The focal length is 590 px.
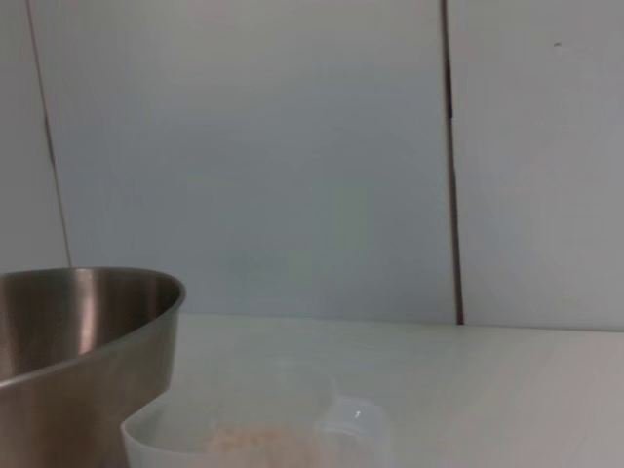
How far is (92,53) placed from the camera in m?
0.557

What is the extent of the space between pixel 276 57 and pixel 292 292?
7.99 inches

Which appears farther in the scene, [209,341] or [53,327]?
[209,341]

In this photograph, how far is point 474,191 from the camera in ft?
1.457

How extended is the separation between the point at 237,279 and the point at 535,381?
0.280m

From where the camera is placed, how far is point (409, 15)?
0.433 m

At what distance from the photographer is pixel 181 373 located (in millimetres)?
432

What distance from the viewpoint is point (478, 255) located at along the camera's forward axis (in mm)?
455

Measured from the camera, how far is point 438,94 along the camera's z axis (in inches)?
17.24

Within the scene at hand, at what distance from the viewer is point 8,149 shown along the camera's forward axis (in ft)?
2.045

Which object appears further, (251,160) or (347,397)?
(251,160)

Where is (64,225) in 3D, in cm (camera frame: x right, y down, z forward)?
(-26.4, -1.0, 61.8)

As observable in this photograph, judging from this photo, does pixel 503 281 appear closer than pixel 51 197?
Yes

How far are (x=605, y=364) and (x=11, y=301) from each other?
1.235 feet

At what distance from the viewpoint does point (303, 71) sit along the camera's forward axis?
0.476 m

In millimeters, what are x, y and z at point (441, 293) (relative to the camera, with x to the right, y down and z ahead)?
(98, 47, 474)

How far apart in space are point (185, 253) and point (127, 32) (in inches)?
8.12

